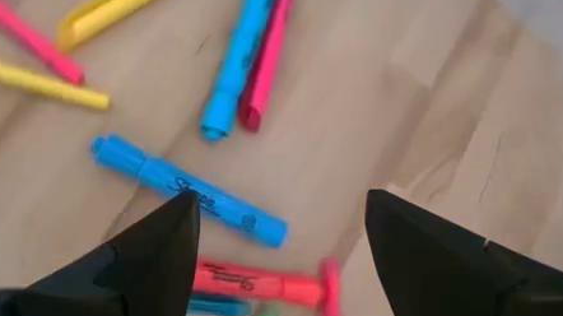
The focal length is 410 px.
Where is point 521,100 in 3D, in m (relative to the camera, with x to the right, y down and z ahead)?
(0.200, -0.049, 0.357)

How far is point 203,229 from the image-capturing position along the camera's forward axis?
245 mm

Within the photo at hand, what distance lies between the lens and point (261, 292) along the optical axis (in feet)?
0.798

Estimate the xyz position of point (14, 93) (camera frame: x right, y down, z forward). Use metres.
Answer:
(-0.145, -0.035, 0.211)

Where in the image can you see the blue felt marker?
[187,182]

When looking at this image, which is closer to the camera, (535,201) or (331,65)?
(331,65)

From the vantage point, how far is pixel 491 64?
1.141 ft

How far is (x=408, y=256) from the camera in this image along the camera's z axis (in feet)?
0.288

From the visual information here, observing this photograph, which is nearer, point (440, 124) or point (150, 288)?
point (150, 288)

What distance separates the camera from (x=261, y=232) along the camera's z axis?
9.56 inches

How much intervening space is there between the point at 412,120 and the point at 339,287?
0.131 m

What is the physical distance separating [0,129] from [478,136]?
329 millimetres

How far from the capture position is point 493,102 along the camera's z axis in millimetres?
345

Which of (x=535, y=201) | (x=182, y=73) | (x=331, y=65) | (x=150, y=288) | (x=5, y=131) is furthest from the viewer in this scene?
(x=535, y=201)

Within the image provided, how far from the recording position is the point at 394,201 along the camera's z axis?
0.099 metres

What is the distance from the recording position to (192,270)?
0.097 metres

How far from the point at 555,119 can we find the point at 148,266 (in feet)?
1.320
